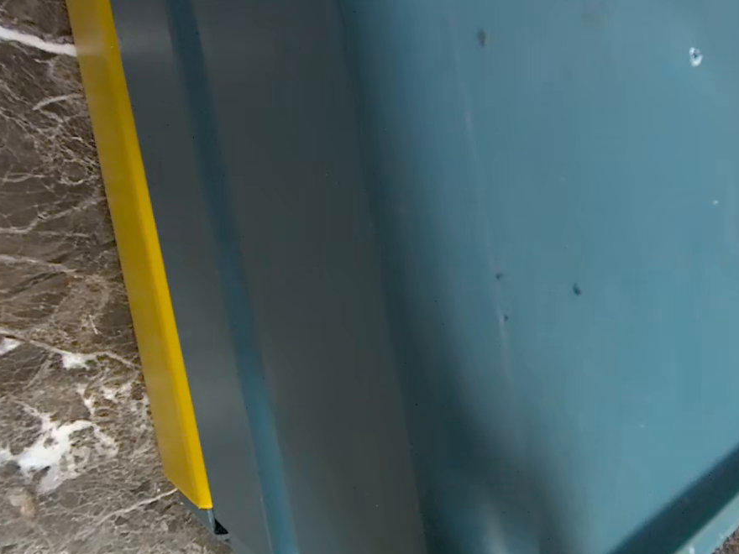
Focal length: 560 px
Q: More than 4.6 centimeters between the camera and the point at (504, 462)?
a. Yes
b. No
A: a
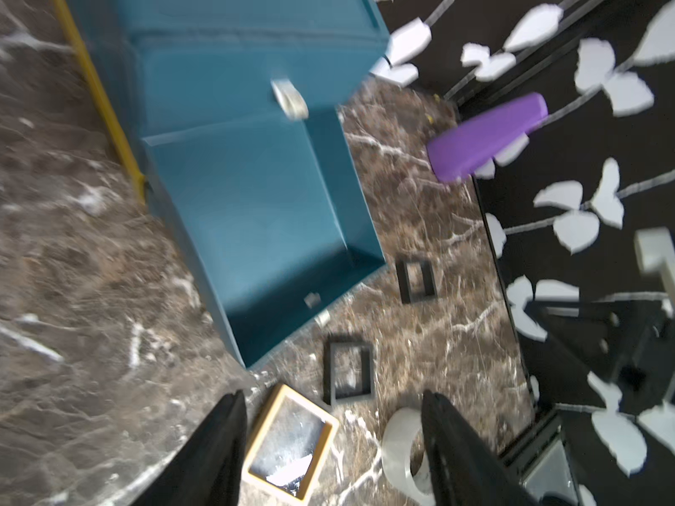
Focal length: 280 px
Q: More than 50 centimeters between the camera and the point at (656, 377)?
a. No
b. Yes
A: a
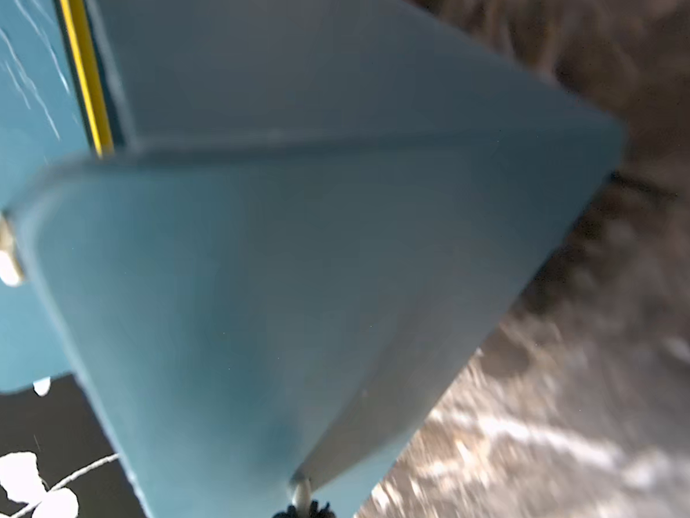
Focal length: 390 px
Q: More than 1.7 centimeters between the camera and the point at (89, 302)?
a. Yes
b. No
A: a
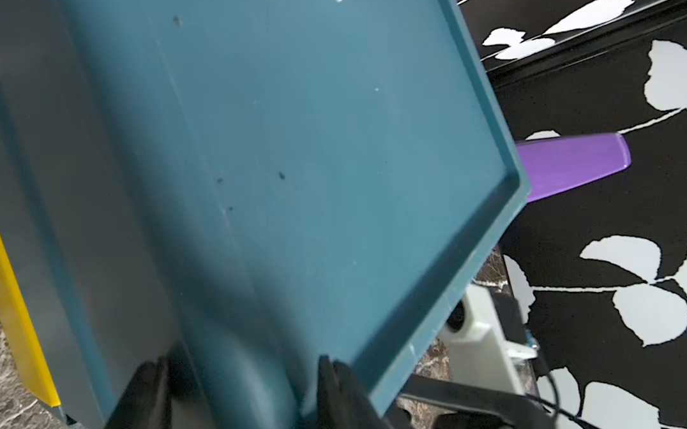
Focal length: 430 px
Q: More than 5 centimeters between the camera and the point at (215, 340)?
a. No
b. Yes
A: b
